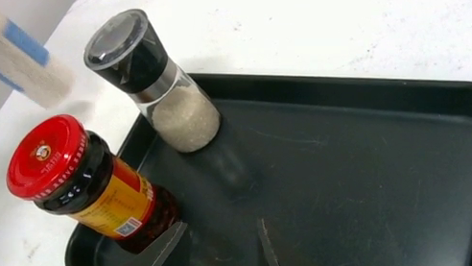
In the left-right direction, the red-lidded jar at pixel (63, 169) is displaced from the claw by 10.5 cm left.
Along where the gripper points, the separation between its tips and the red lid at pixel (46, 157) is 9.1 cm.
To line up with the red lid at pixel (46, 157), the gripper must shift left.
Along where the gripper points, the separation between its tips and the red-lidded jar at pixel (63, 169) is 8.1 cm.
